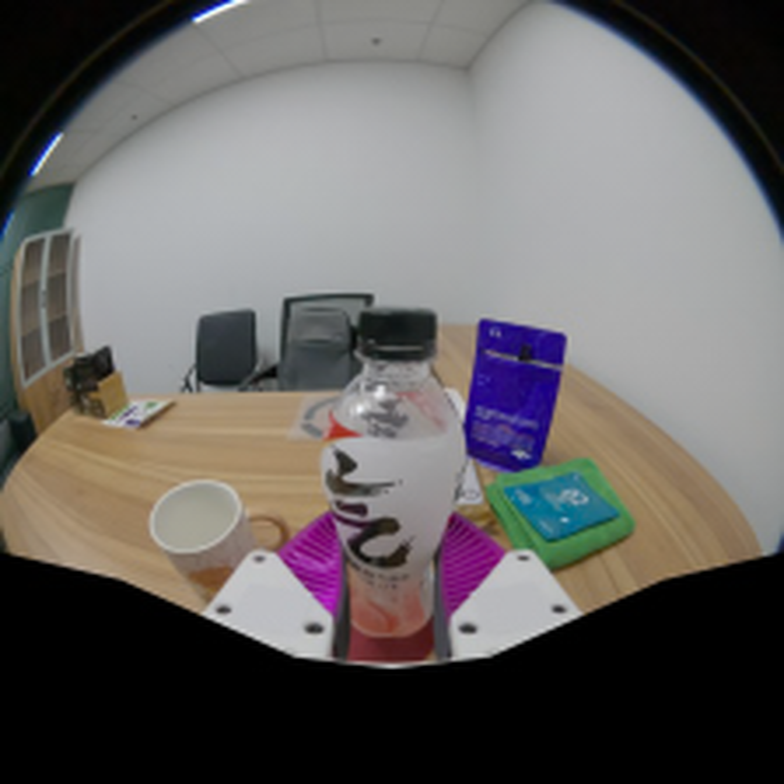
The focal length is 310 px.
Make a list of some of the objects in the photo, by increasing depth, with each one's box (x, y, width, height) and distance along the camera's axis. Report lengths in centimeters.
- white mug: [150, 480, 140, 122]; 23.2 cm
- green cloth: [486, 458, 148, 112]; 27.0 cm
- teal packet: [504, 472, 116, 70]; 27.9 cm
- purple pouch: [466, 318, 101, 154]; 37.2 cm
- small booklet: [102, 399, 70, 31]; 53.9 cm
- black office chair: [259, 294, 115, 98]; 119.4 cm
- black office chair: [182, 308, 77, 84]; 140.6 cm

